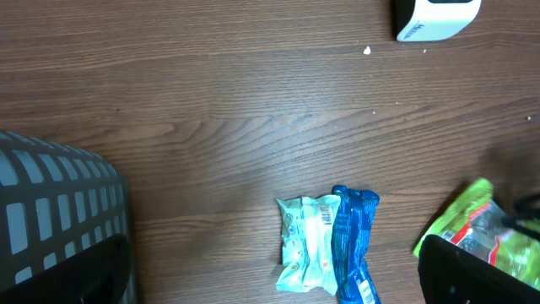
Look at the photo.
Operator: How far should I advance the hand so its fingertips are level with the blue packet at (355, 236), in m? Reply in plain English.
Robot: The remaining forward travel before the fingers are even with the blue packet at (355, 236) is 0.199 m.
Operator: How far forward is the teal packet at (308, 214), measured from the fingertips along where the gripper points, in m? Reply in plain English.
Robot: The remaining forward travel before the fingers are even with the teal packet at (308, 214) is 0.212 m.
Operator: By how much, and which way, is the blue packet at (355, 236) off to the side of the gripper, in m? Reply in plain English.
Robot: With respect to the gripper tips, the lateral displacement of the blue packet at (355, 236) is 0.109 m to the right.
Operator: Test item: indicate whether the teal packet at (308, 214) is located left or right of the gripper. Reply in plain English.
Robot: The teal packet at (308, 214) lies to the gripper's right.
